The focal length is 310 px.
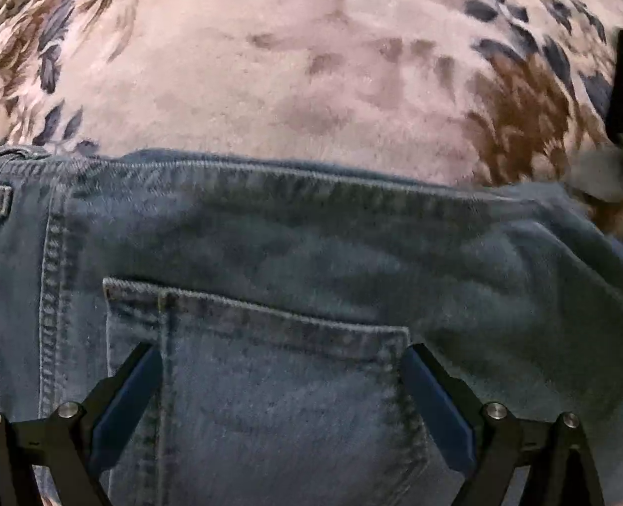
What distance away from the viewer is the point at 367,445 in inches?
4.04

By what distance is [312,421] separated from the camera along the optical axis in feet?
0.332

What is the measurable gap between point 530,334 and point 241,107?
0.512 ft

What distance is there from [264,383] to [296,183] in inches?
2.75

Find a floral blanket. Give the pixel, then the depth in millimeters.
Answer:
(277,43), 112 millimeters

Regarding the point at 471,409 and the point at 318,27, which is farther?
the point at 318,27

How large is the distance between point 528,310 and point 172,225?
0.473 feet

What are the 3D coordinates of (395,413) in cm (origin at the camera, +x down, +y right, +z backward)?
(6.1, 3.4, -10.4)

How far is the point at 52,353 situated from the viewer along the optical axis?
0.307ft

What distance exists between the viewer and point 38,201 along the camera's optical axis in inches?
3.42

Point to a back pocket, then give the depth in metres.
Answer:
[277, 393], 0.101 metres

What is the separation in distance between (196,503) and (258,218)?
12.8 cm

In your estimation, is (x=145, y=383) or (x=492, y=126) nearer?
(x=145, y=383)

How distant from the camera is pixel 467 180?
0.111 metres

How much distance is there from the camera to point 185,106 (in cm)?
11.2

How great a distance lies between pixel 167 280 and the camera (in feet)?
0.321

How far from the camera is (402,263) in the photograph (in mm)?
103

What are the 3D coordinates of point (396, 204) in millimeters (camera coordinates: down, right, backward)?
(-16, 29, -101)

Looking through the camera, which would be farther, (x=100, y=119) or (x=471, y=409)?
(x=100, y=119)
